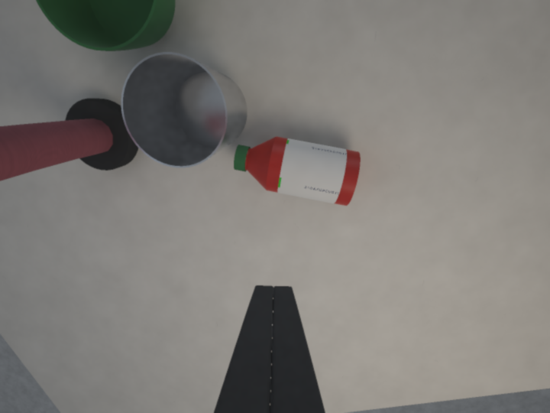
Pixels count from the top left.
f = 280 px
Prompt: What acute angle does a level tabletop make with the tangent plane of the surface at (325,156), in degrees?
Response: 48

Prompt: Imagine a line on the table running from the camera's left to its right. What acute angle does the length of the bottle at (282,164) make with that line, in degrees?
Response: 10

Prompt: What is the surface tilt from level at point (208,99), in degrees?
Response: 0

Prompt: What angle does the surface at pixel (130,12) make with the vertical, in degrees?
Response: 90

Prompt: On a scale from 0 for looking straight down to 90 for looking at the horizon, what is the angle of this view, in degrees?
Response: 21

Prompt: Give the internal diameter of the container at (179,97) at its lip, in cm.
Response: 9

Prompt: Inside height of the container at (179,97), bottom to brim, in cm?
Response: 10

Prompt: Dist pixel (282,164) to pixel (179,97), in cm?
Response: 16

